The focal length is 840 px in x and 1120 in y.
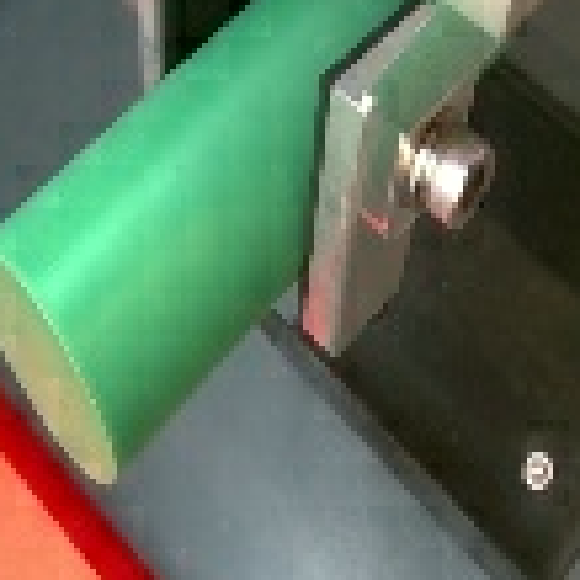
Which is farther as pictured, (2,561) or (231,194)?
(2,561)

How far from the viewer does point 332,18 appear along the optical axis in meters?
0.145

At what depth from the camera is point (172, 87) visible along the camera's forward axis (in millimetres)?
136

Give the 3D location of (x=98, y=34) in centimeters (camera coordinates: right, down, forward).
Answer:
(-8.9, -8.9, 38.9)

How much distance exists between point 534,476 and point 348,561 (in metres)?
0.071

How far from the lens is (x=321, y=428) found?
0.323 metres

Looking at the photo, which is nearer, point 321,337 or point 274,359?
point 321,337

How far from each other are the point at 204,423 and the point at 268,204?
211mm

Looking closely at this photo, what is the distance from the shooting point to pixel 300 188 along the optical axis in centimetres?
13.8

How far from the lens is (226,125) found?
13.2cm

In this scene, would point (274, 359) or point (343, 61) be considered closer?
point (343, 61)

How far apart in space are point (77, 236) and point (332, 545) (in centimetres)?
21.4

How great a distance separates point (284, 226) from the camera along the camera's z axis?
137 mm

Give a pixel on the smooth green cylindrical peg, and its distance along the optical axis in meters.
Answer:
(178, 220), 0.125 meters

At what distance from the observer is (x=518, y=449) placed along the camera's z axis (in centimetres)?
29.6

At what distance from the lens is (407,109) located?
12.5 cm

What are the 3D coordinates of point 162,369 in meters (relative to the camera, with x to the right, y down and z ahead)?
(-0.019, 0.009, 0.123)
